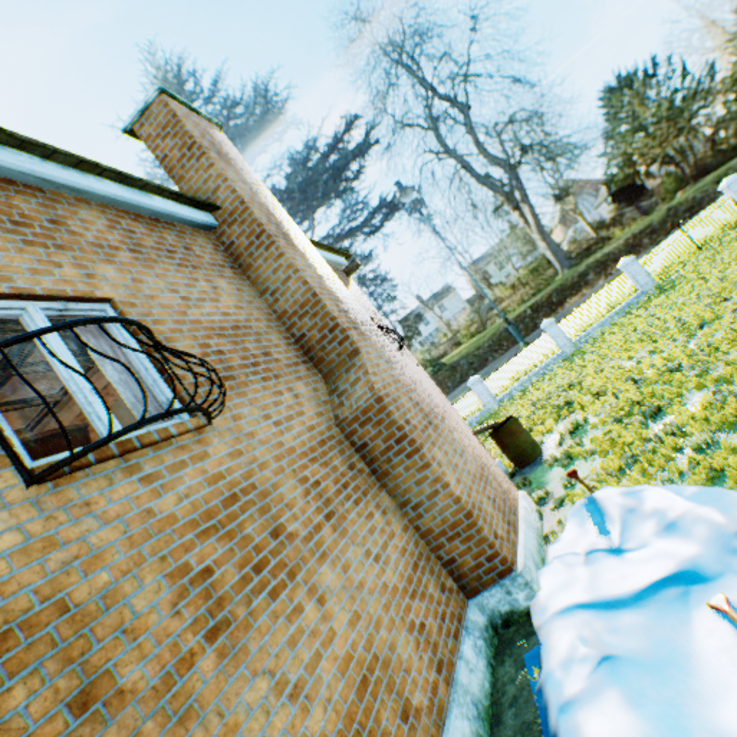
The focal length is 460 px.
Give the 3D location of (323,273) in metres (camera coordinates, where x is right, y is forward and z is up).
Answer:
(-0.88, 9.31, 1.94)

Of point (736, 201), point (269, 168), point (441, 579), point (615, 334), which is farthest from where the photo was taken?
point (269, 168)

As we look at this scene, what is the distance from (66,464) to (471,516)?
5290mm

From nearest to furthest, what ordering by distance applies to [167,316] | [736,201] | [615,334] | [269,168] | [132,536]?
[132,536] < [167,316] < [615,334] < [736,201] < [269,168]

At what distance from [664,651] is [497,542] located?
4.08 meters

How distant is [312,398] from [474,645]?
13.7 feet

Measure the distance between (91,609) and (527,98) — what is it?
7717 centimetres

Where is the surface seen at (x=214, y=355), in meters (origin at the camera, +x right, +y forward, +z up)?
(-2.02, 6.20, 0.18)

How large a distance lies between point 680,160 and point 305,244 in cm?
7055

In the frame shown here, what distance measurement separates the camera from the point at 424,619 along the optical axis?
5954 mm

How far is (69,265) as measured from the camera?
17.0 feet

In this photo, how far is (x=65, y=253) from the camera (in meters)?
5.26

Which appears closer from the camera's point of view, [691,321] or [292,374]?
[292,374]

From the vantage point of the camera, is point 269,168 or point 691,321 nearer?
point 691,321

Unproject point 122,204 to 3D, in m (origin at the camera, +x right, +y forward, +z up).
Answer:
(-3.51, 6.73, 2.36)

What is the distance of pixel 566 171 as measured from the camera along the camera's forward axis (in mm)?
67355

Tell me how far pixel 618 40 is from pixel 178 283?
7177 cm

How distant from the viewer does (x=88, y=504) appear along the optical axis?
3652 millimetres

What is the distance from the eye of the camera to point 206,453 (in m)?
4.92

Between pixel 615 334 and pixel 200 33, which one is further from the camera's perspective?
pixel 200 33

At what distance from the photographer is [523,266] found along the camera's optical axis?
7641cm

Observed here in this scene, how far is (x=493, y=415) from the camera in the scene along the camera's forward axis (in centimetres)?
2535

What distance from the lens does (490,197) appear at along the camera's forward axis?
73641 mm
